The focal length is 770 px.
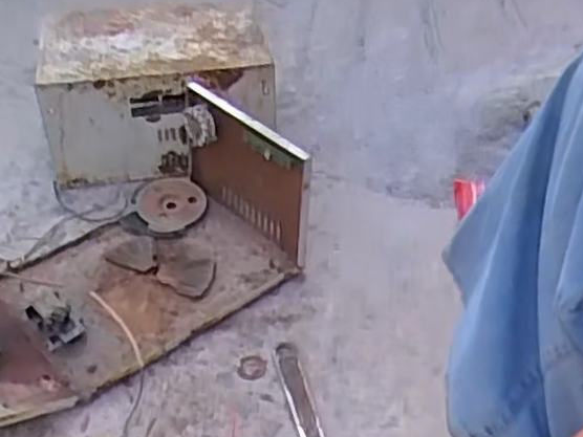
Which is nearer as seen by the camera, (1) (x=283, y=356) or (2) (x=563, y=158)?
(2) (x=563, y=158)

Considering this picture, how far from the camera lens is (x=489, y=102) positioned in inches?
41.36

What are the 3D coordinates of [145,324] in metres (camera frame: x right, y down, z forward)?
(-0.157, 0.115, 0.856)

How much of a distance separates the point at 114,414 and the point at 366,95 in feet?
1.999

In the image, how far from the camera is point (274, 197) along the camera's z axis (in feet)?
2.975

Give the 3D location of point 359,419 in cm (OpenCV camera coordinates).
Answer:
(6.9, 20.2, 77.6)

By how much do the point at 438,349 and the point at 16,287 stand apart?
0.467m

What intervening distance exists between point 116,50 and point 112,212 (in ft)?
0.689

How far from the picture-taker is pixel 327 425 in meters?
0.763

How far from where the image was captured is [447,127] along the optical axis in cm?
106.1

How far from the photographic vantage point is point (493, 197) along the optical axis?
502 mm

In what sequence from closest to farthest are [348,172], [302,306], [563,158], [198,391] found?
[563,158] → [198,391] → [302,306] → [348,172]

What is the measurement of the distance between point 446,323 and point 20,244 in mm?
520

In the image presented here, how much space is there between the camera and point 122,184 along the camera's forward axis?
41.49 inches

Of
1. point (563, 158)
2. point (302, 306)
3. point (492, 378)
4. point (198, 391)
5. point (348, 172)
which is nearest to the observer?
point (563, 158)

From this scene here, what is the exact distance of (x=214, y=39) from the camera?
3.436 ft

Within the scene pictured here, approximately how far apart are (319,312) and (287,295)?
43 mm

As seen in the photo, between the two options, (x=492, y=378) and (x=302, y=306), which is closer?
(x=492, y=378)

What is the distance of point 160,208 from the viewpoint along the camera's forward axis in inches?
38.81

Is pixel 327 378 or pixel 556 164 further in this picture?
pixel 327 378

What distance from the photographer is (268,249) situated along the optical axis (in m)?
0.946

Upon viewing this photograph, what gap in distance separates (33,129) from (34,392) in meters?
0.484

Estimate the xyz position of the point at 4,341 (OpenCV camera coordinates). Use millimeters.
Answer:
(-285, 122, 798)
